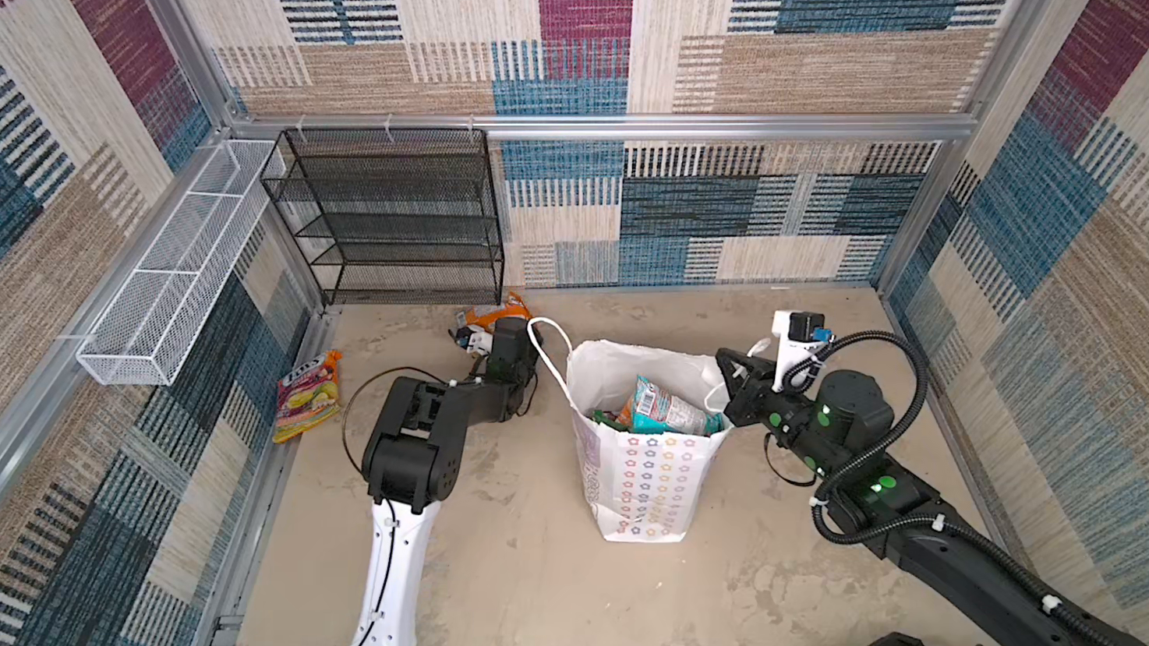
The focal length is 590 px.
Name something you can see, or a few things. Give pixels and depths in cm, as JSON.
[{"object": "black wire shelf rack", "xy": [380, 216], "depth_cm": 113.2}]
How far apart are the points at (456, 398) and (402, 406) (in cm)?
6.1
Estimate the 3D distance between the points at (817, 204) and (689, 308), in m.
0.316
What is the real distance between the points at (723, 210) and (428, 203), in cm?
56.7
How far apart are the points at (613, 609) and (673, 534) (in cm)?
14.0
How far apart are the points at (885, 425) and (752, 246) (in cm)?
71.8
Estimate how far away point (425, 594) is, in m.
0.848
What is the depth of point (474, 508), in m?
0.932
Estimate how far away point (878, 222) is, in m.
1.177
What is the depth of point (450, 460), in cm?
64.9
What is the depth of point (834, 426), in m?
0.582
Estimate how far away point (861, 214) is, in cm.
116.7
